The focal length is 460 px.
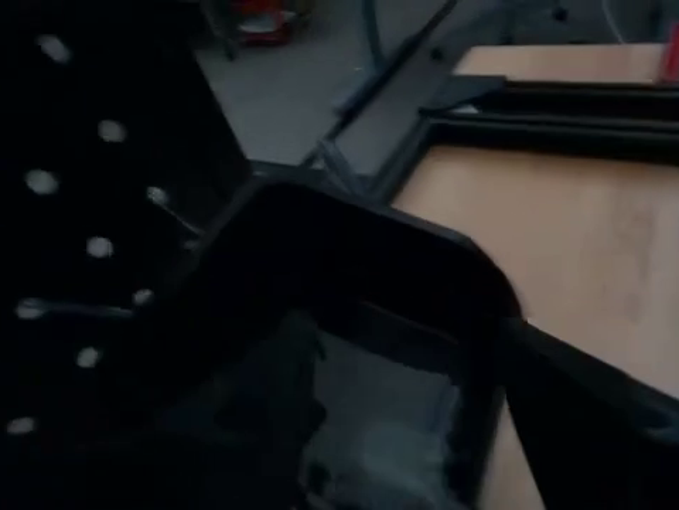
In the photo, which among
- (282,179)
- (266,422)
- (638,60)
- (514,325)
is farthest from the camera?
(638,60)

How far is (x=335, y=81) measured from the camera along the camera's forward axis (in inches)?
87.74

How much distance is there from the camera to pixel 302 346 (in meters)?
0.09

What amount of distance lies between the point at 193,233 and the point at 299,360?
0.465ft

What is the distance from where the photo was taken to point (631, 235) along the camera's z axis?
260 millimetres

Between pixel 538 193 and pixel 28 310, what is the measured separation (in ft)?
0.95

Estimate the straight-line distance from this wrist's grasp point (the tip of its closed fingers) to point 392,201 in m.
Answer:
0.24

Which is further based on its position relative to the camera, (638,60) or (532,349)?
(638,60)

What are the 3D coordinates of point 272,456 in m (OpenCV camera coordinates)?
(-0.011, 0.032, 0.074)

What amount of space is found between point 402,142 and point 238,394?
320 mm

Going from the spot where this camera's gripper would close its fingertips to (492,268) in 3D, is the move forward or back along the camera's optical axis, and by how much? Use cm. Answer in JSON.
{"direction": "forward", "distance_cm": 5.2}

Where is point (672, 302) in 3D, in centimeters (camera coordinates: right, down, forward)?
(17.0, 2.4, 22.4)

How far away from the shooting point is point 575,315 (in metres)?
0.24

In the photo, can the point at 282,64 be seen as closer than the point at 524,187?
No

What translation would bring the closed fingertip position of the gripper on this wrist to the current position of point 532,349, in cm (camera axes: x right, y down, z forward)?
(2.1, -0.2, -2.5)

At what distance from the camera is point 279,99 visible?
226.8cm

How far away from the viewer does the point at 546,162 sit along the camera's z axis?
0.33 m

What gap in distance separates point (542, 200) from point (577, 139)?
0.06 metres

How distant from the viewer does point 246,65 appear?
8.959ft

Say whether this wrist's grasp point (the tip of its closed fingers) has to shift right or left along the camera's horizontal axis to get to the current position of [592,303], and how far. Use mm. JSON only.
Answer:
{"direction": "right", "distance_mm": 120}

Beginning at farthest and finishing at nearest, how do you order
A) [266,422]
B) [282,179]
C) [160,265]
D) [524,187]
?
[524,187], [160,265], [282,179], [266,422]

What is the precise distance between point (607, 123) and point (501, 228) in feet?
0.36

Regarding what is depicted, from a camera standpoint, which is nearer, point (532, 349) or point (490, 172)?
point (532, 349)

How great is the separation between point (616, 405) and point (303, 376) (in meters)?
0.06

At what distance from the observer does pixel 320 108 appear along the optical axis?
2.06m

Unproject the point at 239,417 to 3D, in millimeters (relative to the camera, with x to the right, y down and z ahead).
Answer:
(-13, 22, 62)

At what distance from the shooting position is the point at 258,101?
2.33 m
